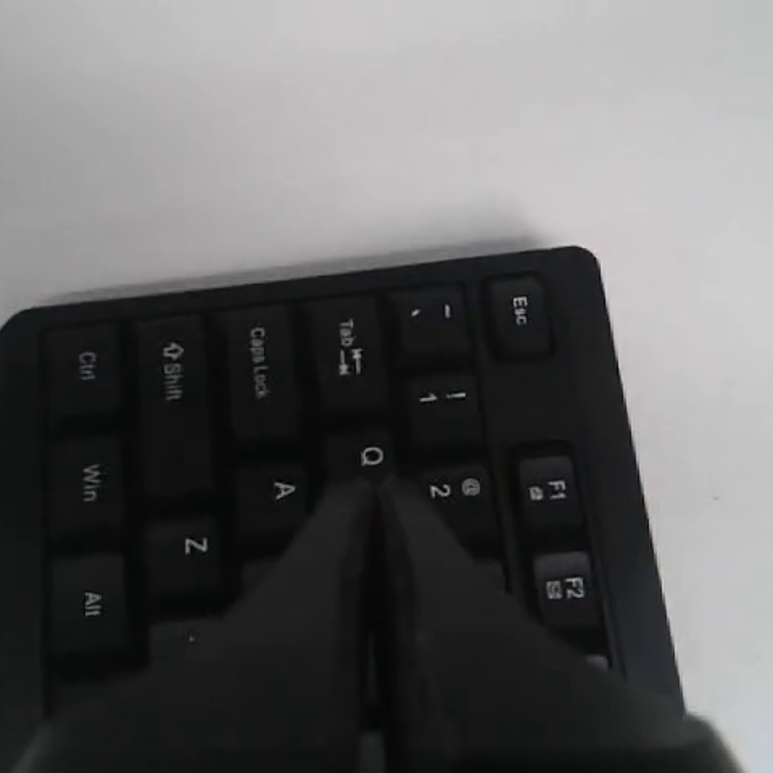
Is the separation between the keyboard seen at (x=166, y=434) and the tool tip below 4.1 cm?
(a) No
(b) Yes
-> (a)
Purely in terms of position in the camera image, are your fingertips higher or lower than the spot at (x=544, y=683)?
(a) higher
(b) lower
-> (a)
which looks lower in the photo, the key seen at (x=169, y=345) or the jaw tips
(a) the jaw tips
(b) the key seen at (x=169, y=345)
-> (a)
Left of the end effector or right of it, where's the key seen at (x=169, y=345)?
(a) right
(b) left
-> (b)
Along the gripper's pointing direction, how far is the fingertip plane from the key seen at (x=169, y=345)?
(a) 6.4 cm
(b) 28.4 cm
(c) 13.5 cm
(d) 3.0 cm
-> (a)
